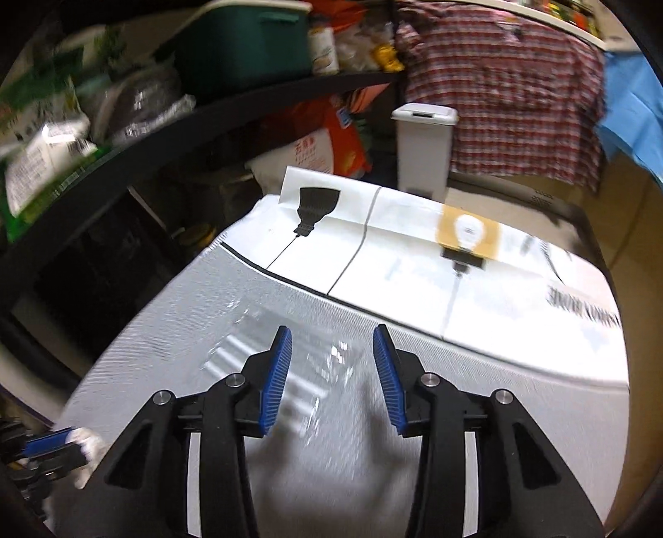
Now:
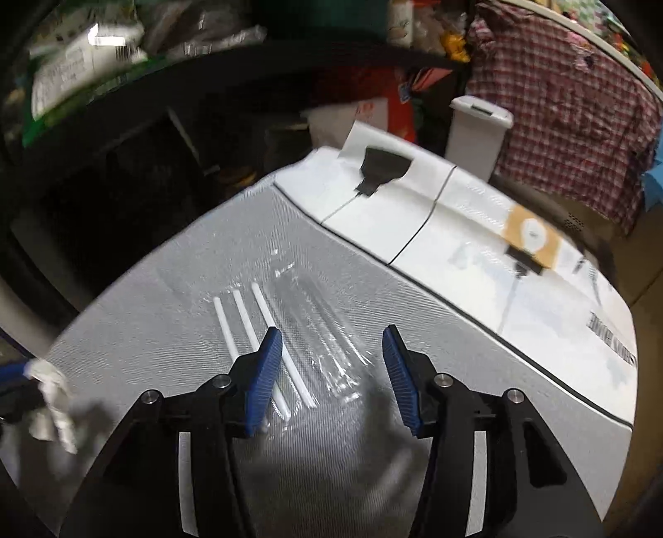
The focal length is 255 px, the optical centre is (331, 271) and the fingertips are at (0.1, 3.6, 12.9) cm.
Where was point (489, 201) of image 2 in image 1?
[417, 212]
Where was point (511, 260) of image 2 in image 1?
[449, 261]
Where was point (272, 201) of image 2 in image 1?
[223, 258]
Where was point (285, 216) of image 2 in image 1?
[236, 269]
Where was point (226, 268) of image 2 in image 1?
[194, 323]
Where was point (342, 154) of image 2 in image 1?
[281, 199]
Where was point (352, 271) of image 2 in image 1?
[295, 307]
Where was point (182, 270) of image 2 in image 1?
[158, 330]
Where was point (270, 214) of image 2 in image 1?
[223, 270]
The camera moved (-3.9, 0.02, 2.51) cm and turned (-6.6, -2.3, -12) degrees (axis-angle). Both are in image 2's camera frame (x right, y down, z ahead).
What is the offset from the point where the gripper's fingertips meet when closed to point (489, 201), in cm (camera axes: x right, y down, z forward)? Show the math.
In image 1: (417, 212)
Lens distortion: too large to triangulate
Depth ≈ 19.4 cm
Right of the camera ≈ 14.4 cm
Down from the camera ≈ -6.4 cm
From the fingertips = (right, down, depth) − fingertips = (14.4, -6.4, 19.4) − (0.1, 3.6, 12.9) = (14.3, -10.0, 6.5) cm
Is that point where the fingertips would close? no
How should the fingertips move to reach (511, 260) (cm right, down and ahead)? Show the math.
In image 1: (449, 261)
Lens distortion: too large to triangulate
Depth ≈ 17.7 cm
Right of the camera ≈ 15.3 cm
Down from the camera ≈ -0.9 cm
From the fingertips = (right, down, depth) − fingertips = (15.3, -0.9, 17.7) − (0.1, 3.6, 12.9) = (15.2, -4.5, 4.8) cm
Is that point where the fingertips would close? no
